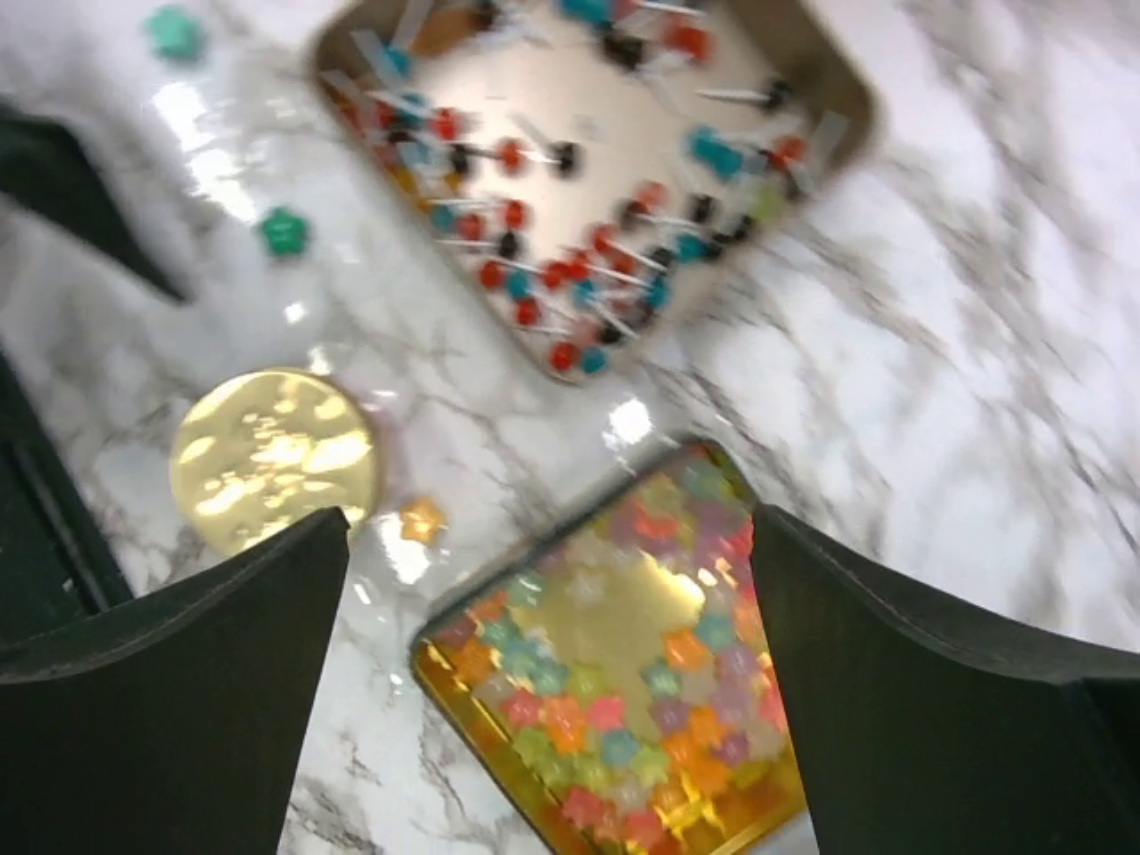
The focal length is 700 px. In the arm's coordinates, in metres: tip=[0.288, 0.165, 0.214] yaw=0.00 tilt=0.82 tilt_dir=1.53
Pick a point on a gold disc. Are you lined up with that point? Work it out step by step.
Gold disc: pixel (275, 446)
Going straight down, the gripper lands at: (545, 447)
Offset right in the picture ≈ -0.111 m
Offset up in the picture ≈ 0.007 m
Picture right, in the arm's axes = (cos(yaw), sin(yaw)) = (cos(0.00), sin(0.00)) = (1.000, 0.000)
Picture up, in the arm's axes = (-sin(yaw), cos(yaw)) = (0.000, 1.000)
Move = offset right × picture right + offset up × picture up = -0.111 × (1.000, 0.000) + 0.007 × (0.000, 1.000) = (-0.111, 0.007) m
Target = tip + move = (0.288, 0.165) + (-0.111, 0.007) = (0.177, 0.172) m
Distance to move = √((-0.111)² + 0.007²) = 0.111 m
Lined up (within 0.02 m)? 0.111 ≥ 0.02, so no
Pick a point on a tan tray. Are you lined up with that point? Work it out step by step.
Tan tray: pixel (572, 93)
Going straight down, the gripper lands at: (545, 447)
Offset right in the picture ≈ 0.014 m
Offset up in the picture ≈ 0.173 m
Picture right, in the arm's axes = (cos(yaw), sin(yaw)) = (cos(0.00), sin(0.00)) = (1.000, 0.000)
Picture up, in the arm's axes = (-sin(yaw), cos(yaw)) = (0.000, 1.000)
Move = offset right × picture right + offset up × picture up = 0.014 × (1.000, 0.000) + 0.173 × (0.000, 1.000) = (0.014, 0.173) m
Target = tip + move = (0.288, 0.165) + (0.014, 0.173) = (0.302, 0.338) m
Distance to move = √(0.014² + 0.173²) = 0.174 m
Lined up (within 0.02 m)? 0.174 ≥ 0.02, so no
